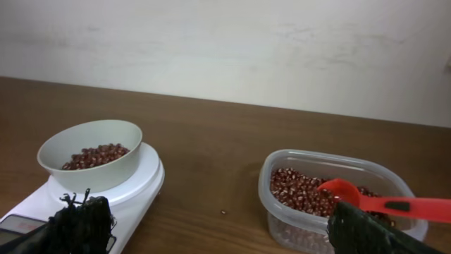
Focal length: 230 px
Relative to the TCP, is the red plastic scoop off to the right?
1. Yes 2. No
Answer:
1.
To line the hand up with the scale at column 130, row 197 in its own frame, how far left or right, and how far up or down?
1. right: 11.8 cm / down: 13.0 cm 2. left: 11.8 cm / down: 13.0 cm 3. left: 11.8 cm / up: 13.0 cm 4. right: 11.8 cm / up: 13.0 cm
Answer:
2.
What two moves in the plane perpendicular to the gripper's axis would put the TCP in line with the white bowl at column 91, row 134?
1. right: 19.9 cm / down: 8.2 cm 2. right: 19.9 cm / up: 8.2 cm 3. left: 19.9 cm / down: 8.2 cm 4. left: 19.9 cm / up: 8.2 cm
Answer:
3.
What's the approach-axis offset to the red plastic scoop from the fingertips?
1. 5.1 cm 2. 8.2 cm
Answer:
2.
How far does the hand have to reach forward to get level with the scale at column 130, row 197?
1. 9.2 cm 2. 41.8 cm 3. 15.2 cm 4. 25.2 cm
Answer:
3.
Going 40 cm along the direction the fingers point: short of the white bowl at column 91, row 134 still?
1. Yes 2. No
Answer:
2.
